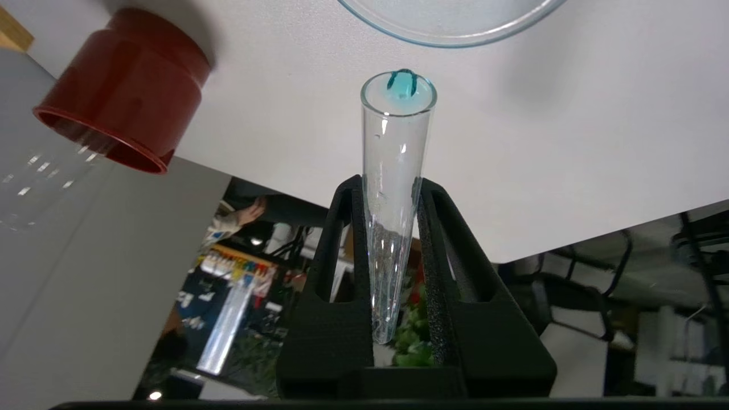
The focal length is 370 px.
Input: In this photo, does the spot at x=175, y=206 lie less than 36 centimeters from the point the shot was taken from? Return a boolean.
Output: false
Input: In this photo, does the spot at x=125, y=319 lie less than 170 centimeters from the point the shot was taken from? Return a boolean.
Output: true
Input: In this photo, does the spot at x=600, y=180 lie less than 39 centimeters from the point the shot was taken from? Return a boolean.
Output: true
